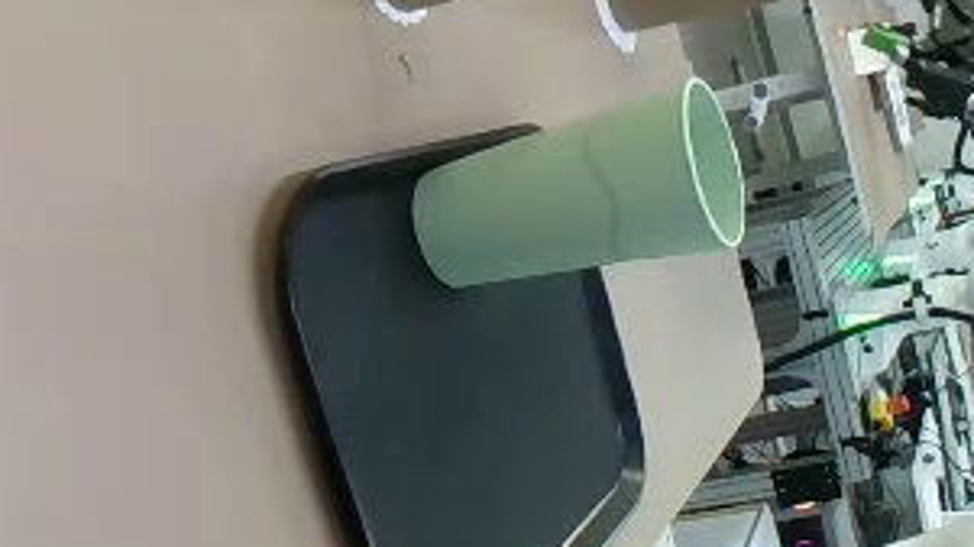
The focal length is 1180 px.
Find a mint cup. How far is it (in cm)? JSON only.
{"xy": [635, 182], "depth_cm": 54.9}
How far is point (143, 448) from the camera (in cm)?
39.3
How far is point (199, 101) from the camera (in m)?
0.46
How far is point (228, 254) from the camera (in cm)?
46.2
